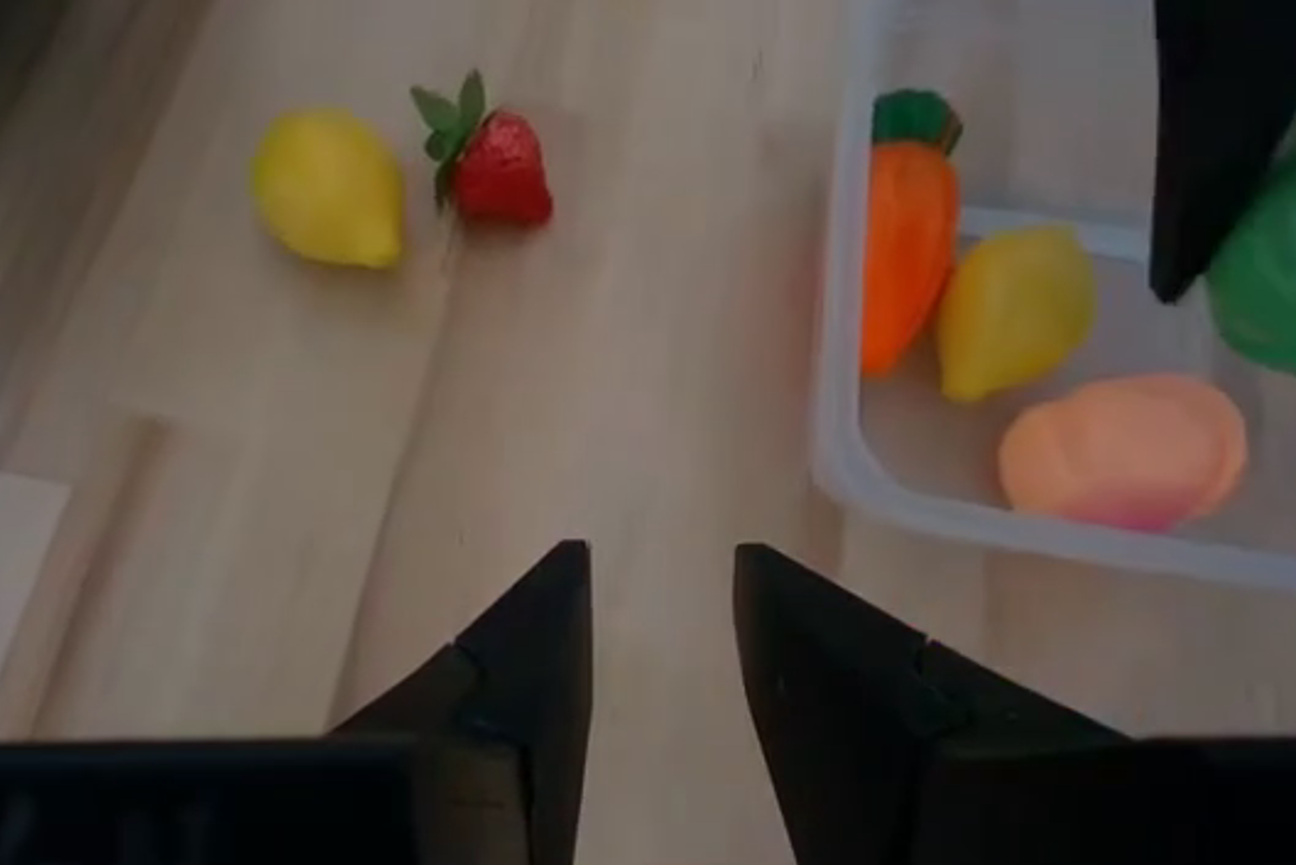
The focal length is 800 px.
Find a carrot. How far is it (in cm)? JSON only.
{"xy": [910, 189], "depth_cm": 23.7}
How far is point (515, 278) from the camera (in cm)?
27.1
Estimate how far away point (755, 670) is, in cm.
9.6
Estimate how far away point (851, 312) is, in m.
0.204
